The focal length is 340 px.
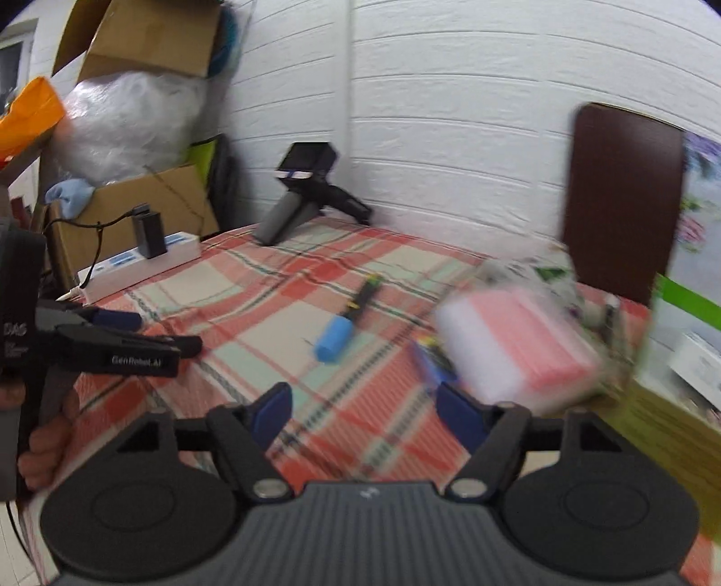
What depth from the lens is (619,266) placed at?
14.13 inches

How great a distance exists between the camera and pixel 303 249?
1.471 ft

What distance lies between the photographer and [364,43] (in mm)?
441

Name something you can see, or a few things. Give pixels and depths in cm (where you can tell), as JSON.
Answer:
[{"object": "green-rimmed cardboard box", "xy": [685, 307]}, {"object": "packet", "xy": [517, 342], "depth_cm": 19.2}]

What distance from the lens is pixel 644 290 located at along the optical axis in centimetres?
34.4

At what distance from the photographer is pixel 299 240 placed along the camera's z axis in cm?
48.1

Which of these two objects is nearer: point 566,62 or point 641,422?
point 641,422

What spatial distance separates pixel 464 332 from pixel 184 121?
0.742 meters

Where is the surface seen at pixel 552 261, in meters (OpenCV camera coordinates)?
(0.181, -0.049, 0.294)

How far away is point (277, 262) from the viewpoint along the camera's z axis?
1.356 feet

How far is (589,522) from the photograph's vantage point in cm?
4.0

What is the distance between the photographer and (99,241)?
31.3 centimetres

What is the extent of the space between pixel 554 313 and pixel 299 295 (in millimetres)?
236

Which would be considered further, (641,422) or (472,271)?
(472,271)

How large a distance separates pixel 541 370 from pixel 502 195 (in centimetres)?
35.3

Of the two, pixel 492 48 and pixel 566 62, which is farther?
pixel 492 48

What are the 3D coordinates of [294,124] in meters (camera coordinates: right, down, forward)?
(-0.150, -0.378, 0.593)

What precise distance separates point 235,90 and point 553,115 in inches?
27.60
